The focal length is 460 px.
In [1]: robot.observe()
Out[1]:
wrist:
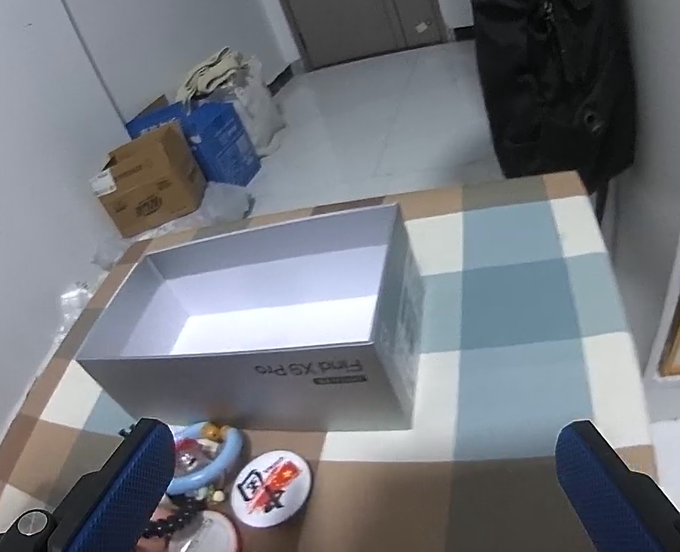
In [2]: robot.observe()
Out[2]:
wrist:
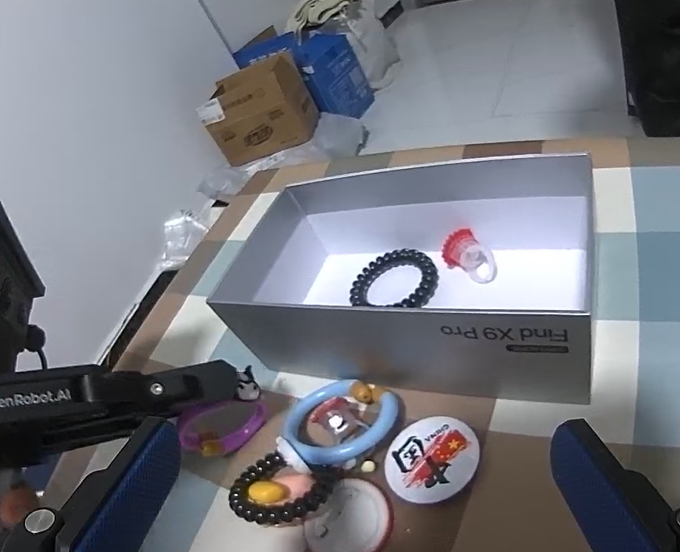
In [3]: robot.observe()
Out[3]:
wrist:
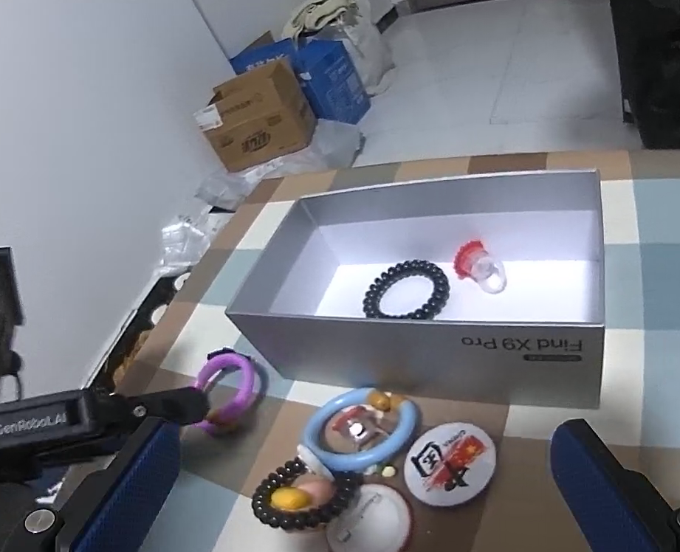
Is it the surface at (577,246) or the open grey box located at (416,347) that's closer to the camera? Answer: the open grey box located at (416,347)
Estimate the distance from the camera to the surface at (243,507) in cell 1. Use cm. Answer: ~18.9 centimetres
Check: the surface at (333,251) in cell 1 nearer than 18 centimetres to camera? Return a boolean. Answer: false
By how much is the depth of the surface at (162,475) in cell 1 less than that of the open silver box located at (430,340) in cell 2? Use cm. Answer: 7.8 centimetres
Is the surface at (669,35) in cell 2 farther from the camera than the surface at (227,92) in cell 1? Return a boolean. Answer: false
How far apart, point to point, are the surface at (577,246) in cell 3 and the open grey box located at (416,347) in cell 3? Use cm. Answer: ~11.6 centimetres
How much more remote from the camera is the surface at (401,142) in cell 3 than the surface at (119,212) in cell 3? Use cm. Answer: ~20.9 centimetres
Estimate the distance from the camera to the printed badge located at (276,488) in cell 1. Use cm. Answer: ~19.2 centimetres
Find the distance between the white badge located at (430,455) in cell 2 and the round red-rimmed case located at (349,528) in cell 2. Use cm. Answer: ~4.8 centimetres
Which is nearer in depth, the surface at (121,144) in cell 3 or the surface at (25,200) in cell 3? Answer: the surface at (25,200) in cell 3
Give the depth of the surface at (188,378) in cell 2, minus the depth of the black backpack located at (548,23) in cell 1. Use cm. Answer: -15.6 centimetres
